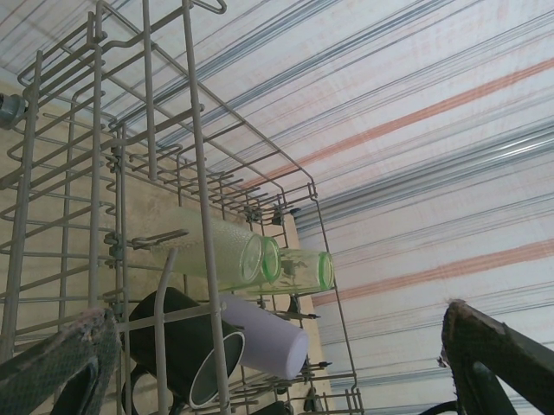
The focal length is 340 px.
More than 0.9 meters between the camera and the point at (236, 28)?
no
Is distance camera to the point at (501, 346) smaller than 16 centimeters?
yes
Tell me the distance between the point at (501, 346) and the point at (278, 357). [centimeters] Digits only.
36.1
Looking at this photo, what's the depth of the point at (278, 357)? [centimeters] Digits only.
39.6
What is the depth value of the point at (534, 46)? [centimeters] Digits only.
52.9
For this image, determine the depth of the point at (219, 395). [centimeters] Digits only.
15.1
